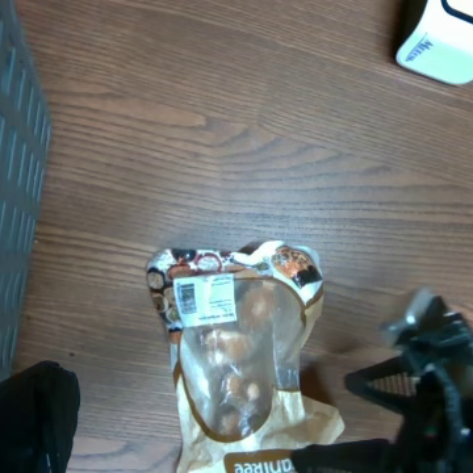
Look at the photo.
1. How far apart sideways are the gripper tips and the white barcode label, and in what direction in cm?
From here, 5.7 cm to the left.
2. how much further forward from the fingertips to the white barcode label
(Unit: cm)
Close to 21.5 cm.
